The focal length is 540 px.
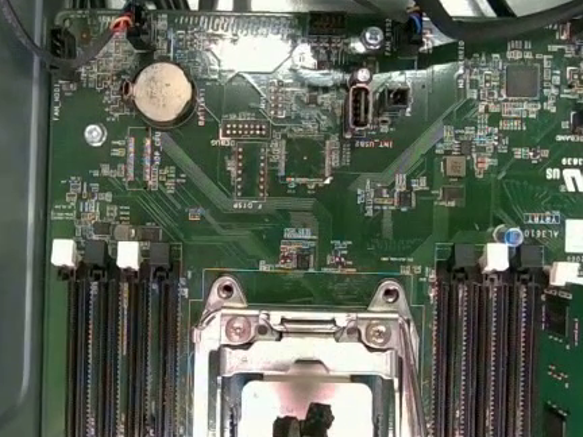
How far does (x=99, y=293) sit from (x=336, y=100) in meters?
0.105

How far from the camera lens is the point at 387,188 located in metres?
0.187

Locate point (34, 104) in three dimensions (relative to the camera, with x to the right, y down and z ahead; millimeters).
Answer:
(-87, -39, 177)

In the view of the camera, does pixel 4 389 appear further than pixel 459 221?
No

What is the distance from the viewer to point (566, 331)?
0.166 metres

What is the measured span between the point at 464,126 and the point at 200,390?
12.9cm

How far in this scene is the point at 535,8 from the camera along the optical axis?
7.98 inches

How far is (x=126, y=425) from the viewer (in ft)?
0.591

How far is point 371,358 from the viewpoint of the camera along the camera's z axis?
0.179 m

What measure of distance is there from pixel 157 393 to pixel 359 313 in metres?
0.074

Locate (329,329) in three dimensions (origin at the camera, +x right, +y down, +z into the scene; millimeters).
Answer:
(13, 37, 179)

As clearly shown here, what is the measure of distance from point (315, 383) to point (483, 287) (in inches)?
2.56

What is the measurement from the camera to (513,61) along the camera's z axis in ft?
0.620

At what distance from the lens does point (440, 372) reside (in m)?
0.184

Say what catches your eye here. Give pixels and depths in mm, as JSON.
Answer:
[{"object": "green motherboard", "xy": [284, 178], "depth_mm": 186}]

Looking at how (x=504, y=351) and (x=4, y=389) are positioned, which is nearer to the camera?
(x=4, y=389)

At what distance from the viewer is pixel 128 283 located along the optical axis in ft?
0.585

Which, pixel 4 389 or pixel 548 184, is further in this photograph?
pixel 548 184
